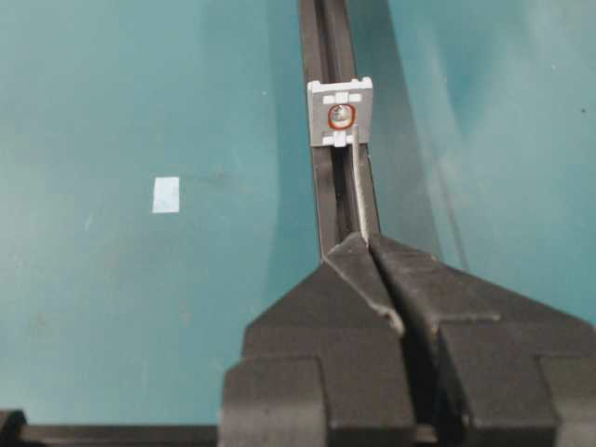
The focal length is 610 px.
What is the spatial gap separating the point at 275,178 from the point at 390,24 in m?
0.111

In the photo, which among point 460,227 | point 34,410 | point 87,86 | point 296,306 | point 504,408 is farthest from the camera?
point 87,86

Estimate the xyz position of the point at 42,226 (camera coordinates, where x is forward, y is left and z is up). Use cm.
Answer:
(24.5, 10.2, 0.2)

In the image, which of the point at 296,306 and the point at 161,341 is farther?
the point at 161,341

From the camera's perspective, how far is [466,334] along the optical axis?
3.31 inches

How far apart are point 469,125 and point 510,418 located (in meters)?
0.215

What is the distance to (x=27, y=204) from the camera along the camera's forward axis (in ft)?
0.823

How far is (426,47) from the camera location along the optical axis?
293 mm

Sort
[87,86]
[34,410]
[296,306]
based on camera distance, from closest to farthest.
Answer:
1. [296,306]
2. [34,410]
3. [87,86]

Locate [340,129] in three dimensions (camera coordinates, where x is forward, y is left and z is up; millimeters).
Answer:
(208, -16, 35)

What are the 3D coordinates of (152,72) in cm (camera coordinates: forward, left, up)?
(29.0, 6.8, 7.7)

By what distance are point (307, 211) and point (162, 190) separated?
0.062 m

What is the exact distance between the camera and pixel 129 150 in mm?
264

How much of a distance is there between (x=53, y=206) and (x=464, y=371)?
0.698 ft

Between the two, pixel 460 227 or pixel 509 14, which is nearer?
pixel 460 227

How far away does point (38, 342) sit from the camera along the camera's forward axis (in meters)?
0.218

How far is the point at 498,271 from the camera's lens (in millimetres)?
228

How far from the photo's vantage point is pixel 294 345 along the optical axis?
0.082 meters

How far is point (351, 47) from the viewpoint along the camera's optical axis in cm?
24.3

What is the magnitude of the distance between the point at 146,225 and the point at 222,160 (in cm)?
4.3

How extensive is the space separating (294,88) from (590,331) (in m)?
0.217

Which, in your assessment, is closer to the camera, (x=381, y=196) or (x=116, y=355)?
(x=116, y=355)

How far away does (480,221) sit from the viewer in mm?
240
